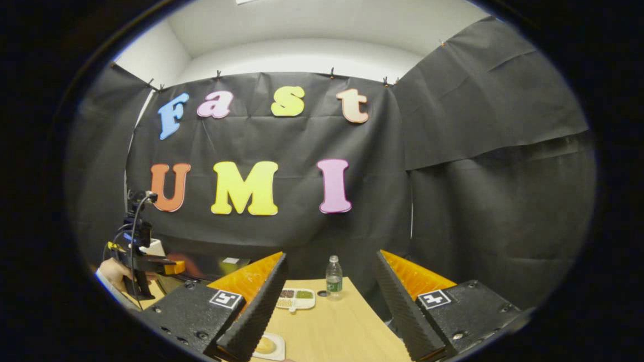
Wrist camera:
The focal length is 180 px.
the divided dish at [296, 297] vs the spot at pixel [185, 226], which is further away
Tell me briefly.

The spot at pixel [185, 226] lies farther out.

What's the depth of the spot at pixel [250, 209] in this frame in millimeters? No need to be exact. Tell me briefly.

Maybe 865 mm.

Say how far the divided dish at [296, 297] is from the spot at pixel [458, 220]. In millimeters, please. No need to be exact. Tell me briefly.

Roughly 781 mm in a straight line.

Compute the depth of the spot at pixel [323, 257] in camera coordinates. In millimeters, please. No need to be exact. Tell me briefly.

About 873 mm from the camera.

